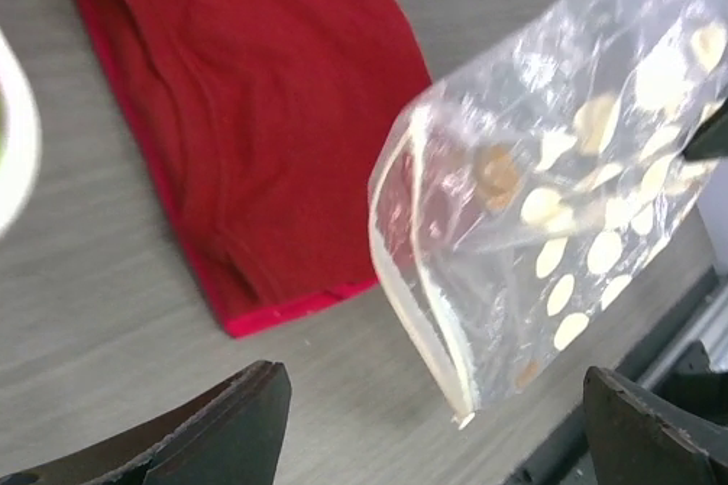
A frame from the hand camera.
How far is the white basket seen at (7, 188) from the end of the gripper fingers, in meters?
0.18
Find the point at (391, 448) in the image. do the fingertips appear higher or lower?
higher
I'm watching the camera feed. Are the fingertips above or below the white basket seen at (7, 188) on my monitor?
below
